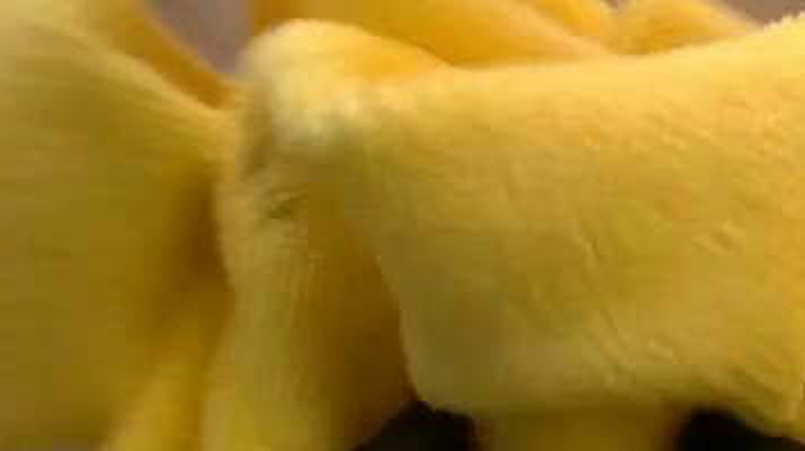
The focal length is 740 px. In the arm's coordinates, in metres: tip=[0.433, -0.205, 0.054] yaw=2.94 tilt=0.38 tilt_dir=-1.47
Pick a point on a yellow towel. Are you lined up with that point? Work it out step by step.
Yellow towel: pixel (548, 208)
Where the gripper would land: (576, 429)
Error right in the image ≈ -0.002 m
Error up in the image ≈ 0.028 m
Image right, in the arm's axes = (cos(yaw), sin(yaw)) = (cos(2.94), sin(2.94)) = (-0.980, 0.200)
Image up, in the arm's axes = (-sin(yaw), cos(yaw)) = (-0.200, -0.980)
Move = error right × image right + error up × image up = -0.002 × (-0.980, 0.200) + 0.028 × (-0.200, -0.980) = (-0.004, -0.028) m
Target = tip + move = (0.433, -0.205) + (-0.004, -0.028) = (0.429, -0.233) m
Length of the move = √((-0.004)² + (-0.028)²) = 0.028 m
Lined up (within 0.02 m)? 0.028 ≥ 0.02, so no
